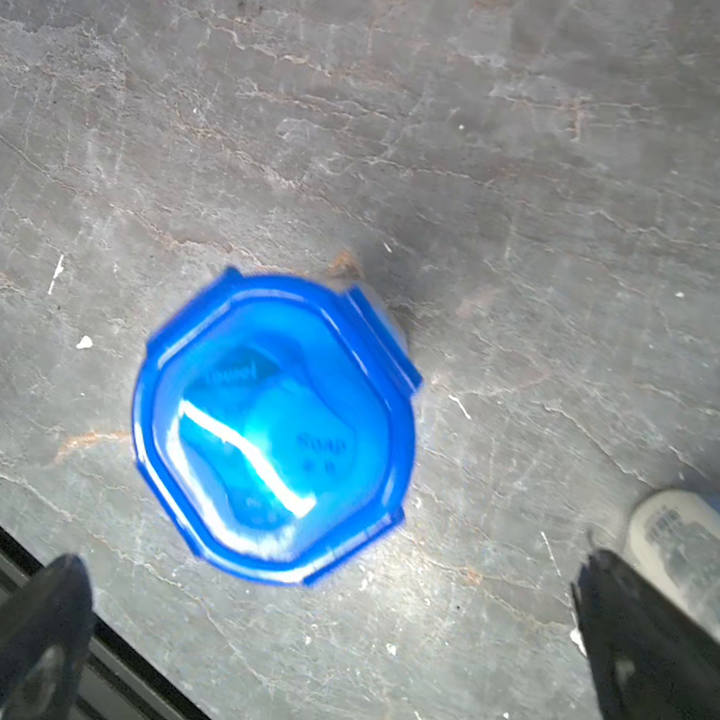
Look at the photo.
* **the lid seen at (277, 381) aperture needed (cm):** 8.6
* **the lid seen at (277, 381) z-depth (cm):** 14.6
